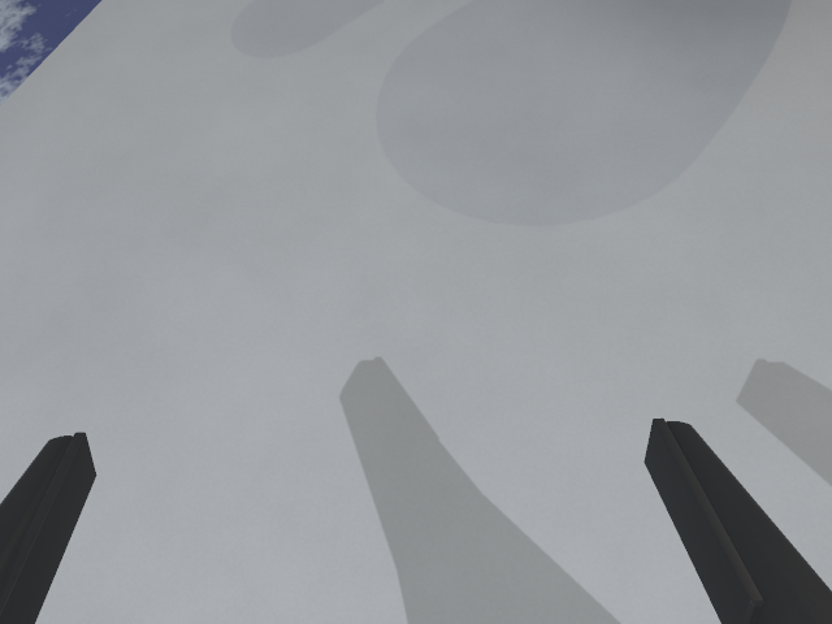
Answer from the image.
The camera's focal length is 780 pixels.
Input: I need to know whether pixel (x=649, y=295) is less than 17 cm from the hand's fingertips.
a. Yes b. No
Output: a. Yes
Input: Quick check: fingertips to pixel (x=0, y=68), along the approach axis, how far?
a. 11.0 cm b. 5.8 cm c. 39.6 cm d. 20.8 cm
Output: d. 20.8 cm
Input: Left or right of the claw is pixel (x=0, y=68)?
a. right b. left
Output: b. left
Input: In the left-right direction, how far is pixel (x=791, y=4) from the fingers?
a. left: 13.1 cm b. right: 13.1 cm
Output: b. right: 13.1 cm
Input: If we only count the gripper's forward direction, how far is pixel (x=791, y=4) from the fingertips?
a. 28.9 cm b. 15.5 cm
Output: b. 15.5 cm
